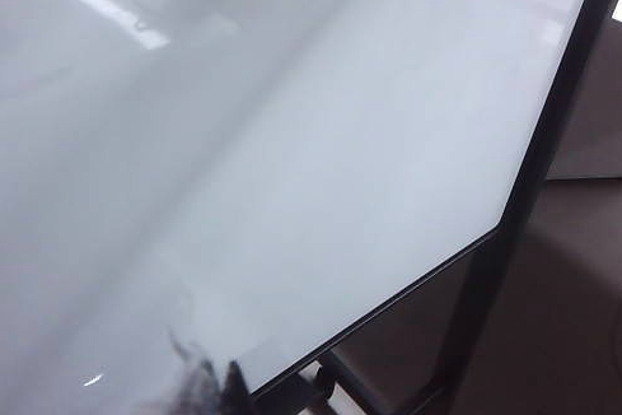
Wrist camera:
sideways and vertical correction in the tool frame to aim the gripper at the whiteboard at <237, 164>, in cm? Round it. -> left 2 centimeters / down 10 centimeters
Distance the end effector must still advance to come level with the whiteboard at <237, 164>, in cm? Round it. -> roughly 24 centimeters
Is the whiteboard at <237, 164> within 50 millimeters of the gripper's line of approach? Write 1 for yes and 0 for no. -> 0
